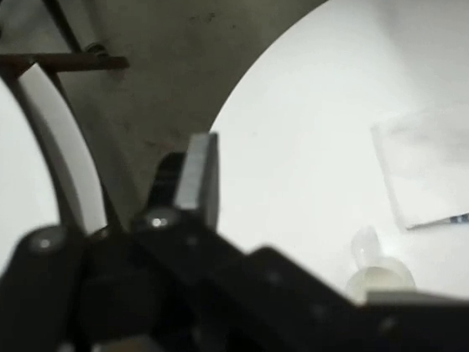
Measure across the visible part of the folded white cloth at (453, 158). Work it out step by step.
True size ≈ 15.6 cm
Edge pixels: (447, 108), (462, 222)
Apparent size = sqrt((462 - 447)^2 + (222 - 108)^2) = 115 px
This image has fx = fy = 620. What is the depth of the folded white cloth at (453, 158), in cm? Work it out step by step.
Distance from the camera = focal length * true size / apparent size = 620 * 15.6 / 115 = 84.1 cm
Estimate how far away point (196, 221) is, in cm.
11.7
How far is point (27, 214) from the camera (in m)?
1.593
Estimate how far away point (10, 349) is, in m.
0.084
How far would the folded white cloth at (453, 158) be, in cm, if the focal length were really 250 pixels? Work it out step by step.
Distance from the camera = focal length * true size / apparent size = 250 * 15.6 / 115 = 33.9 cm
